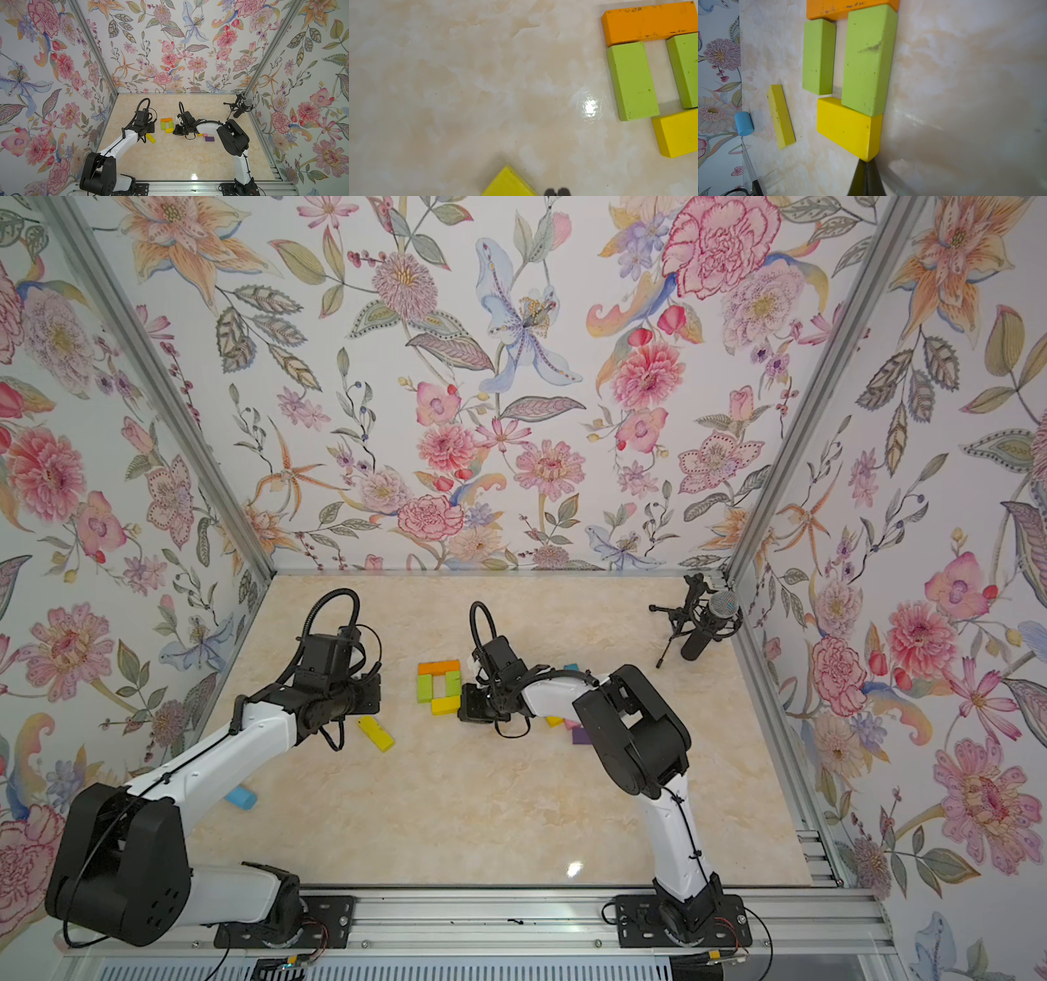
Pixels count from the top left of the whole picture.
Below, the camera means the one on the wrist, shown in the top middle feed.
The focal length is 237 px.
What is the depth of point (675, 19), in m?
0.21
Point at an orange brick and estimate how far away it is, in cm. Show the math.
Pixel: (652, 22)
Edge pixels: (649, 5), (653, 40)
Size in the image = √((653 - 649)² + (40 - 5)²) = 35 px
Real size ≈ 3.0 cm
Depth = focal length · real size / size in the image = 237 · 3.0 / 35 = 20.3 cm
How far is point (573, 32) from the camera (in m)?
0.21
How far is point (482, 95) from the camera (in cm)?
19.5
